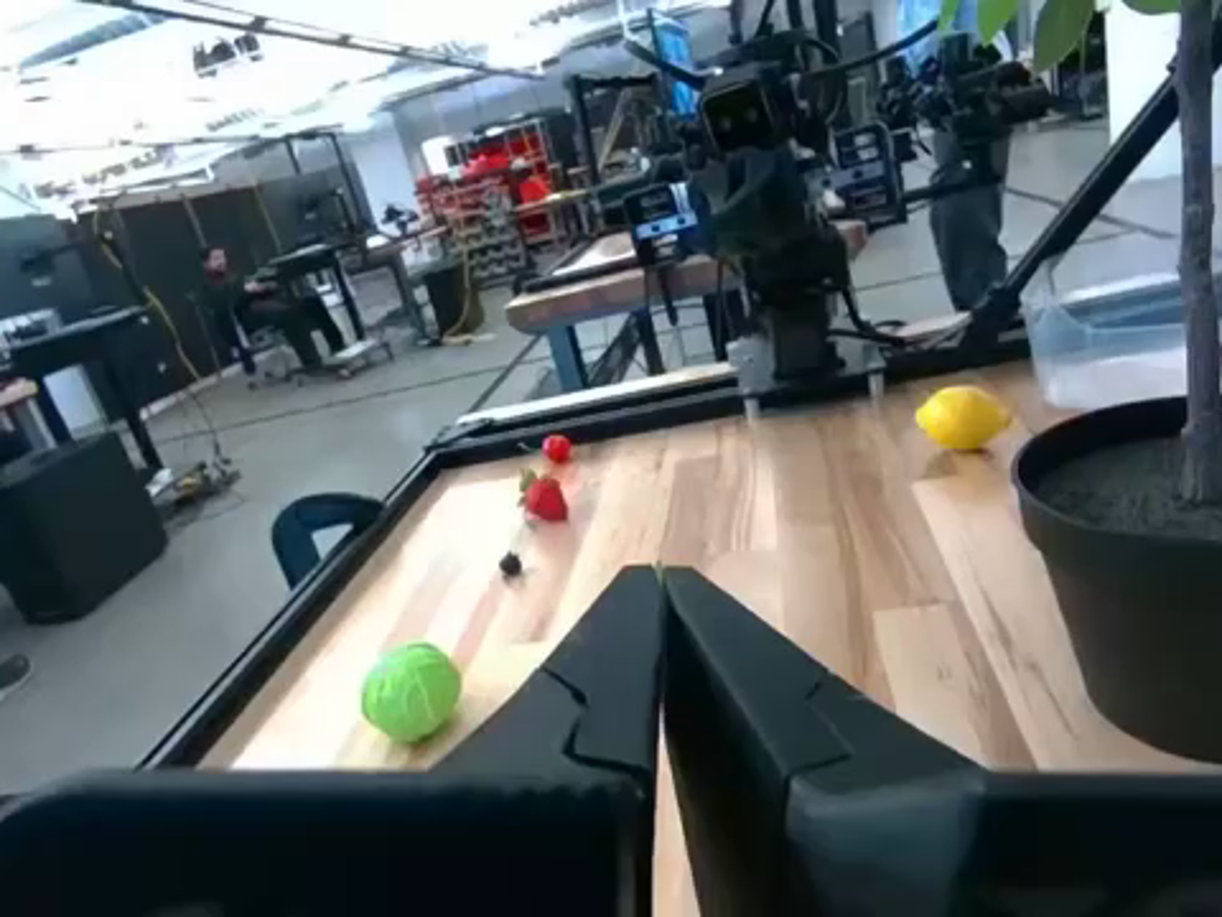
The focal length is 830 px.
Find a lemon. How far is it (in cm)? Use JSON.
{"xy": [961, 419], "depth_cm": 52.6}
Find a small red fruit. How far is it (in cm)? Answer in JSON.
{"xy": [558, 447], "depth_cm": 72.5}
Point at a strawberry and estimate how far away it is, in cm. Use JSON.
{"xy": [543, 500], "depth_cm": 61.7}
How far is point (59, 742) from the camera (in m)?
2.27
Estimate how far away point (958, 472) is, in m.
0.52
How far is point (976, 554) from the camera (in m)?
0.43
